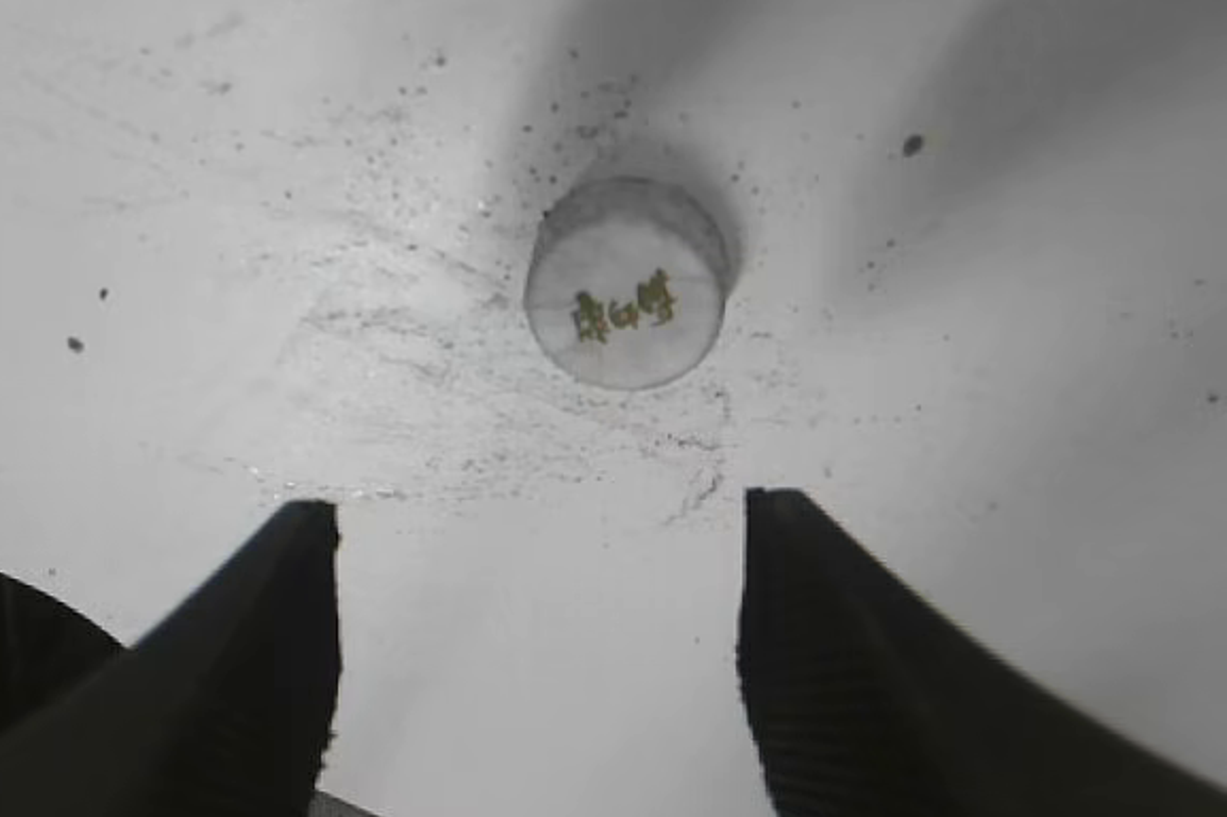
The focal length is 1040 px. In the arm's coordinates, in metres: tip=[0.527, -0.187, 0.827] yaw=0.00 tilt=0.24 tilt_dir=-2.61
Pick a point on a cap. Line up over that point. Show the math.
Cap: at (624, 284)
Going straight down, the gripper lands at: (592, 389)
Offset right in the image: about 0.004 m
Offset up in the image: about 0.018 m
Image right, in the arm's axes = (cos(yaw), sin(yaw)) = (cos(0.00), sin(0.00)) = (1.000, 0.000)
Image up, in the arm's axes = (-sin(yaw), cos(yaw)) = (0.000, 1.000)
Move = offset right * image right + offset up * image up = 0.004 * (1.000, 0.000) + 0.018 * (0.000, 1.000) = (0.004, 0.018) m
Target = tip + move = (0.527, -0.187) + (0.004, 0.018) = (0.531, -0.169) m
Distance to move = sqrt(0.004^2 + 0.018^2) = 0.018 m
Lined up to begin with (within 0.02 m)? 0.018 < 0.02, so yes
